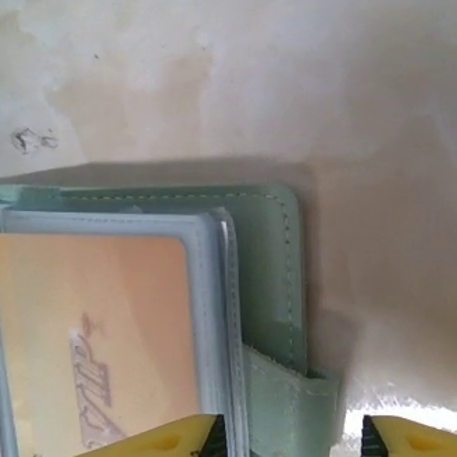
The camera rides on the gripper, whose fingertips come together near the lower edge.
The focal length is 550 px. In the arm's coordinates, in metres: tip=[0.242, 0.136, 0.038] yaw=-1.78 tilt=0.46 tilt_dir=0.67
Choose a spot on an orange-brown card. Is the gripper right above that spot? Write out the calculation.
Orange-brown card: pixel (95, 320)
Where the gripper would land: (336, 382)
Error right in the image ≈ -0.052 m
Error up in the image ≈ 0.013 m
Image right, in the arm's axes = (cos(yaw), sin(yaw)) = (cos(-1.78), sin(-1.78)) = (-0.208, -0.978)
Image up, in the arm's axes = (-sin(yaw), cos(yaw)) = (0.978, -0.208)
Move = error right × image right + error up × image up = -0.052 × (-0.208, -0.978) + 0.013 × (0.978, -0.208) = (0.024, 0.048) m
Target = tip + move = (0.242, 0.136) + (0.024, 0.048) = (0.266, 0.184) m
Length of the move = √(0.024² + 0.048²) = 0.054 m
Lined up (within 0.02 m)? 0.054 ≥ 0.02, so no
